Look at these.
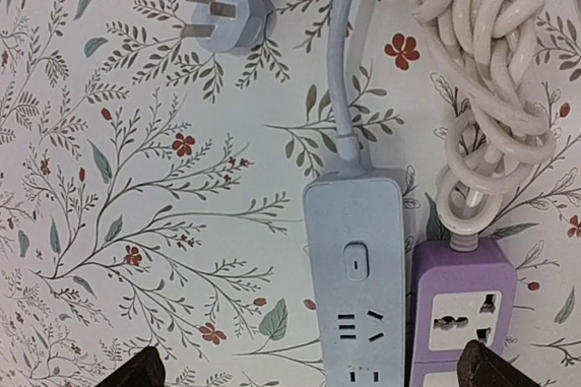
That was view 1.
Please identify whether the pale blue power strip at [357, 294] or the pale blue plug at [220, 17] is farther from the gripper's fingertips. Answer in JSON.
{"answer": "pale blue plug"}

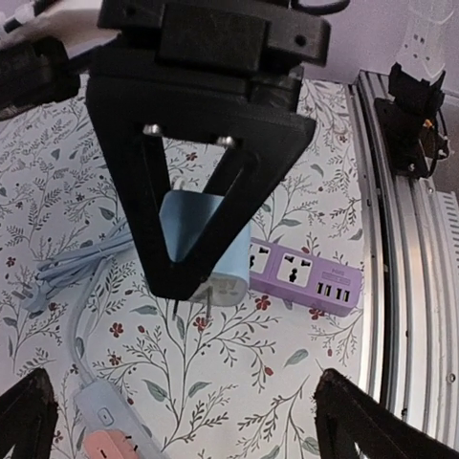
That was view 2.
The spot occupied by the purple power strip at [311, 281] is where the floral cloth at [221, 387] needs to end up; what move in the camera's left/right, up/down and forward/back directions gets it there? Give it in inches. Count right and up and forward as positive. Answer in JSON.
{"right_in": 3.8, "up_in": 4.2, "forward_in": 0.8}

